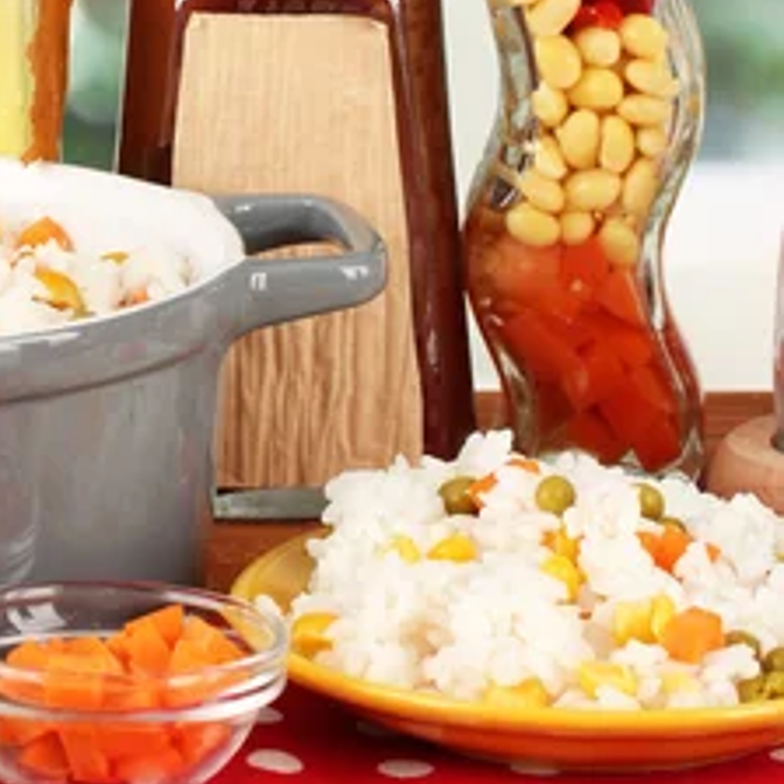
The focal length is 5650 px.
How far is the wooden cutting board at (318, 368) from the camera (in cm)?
141.9
